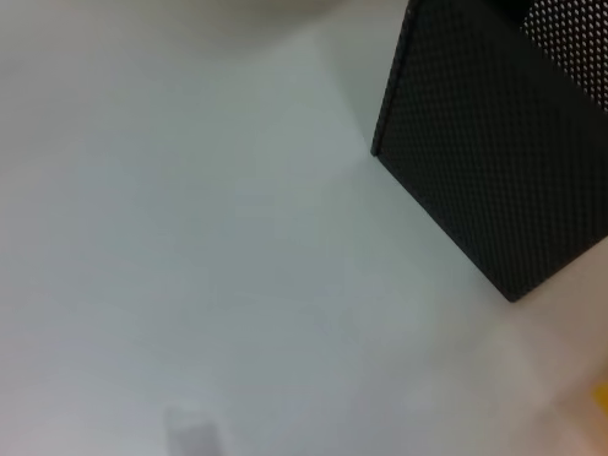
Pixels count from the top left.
[request] For point (590, 50) and point (590, 150), which is farther from the camera? Reply in plain English.
[reply] Between point (590, 50) and point (590, 150), the one lying at greater depth is point (590, 50).
[request] What's the distance from my viewpoint to point (228, 172)? [meters] Reply in plain English.
[reply] The z-distance from the camera to point (228, 172) is 0.257 m.
[request] Point (250, 210) — depth? [meters] Reply in plain English.
[reply] The camera sees point (250, 210) at a depth of 0.252 m.
[request] Find the distance between point (65, 422) and the camera. [meters] Reply in plain English.
[reply] Looking through the camera, point (65, 422) is about 0.227 m away.
[request] Along the viewing direction, how far away is point (178, 130)? [meters] Reply in plain English.
[reply] In camera coordinates, point (178, 130) has a depth of 0.263 m.
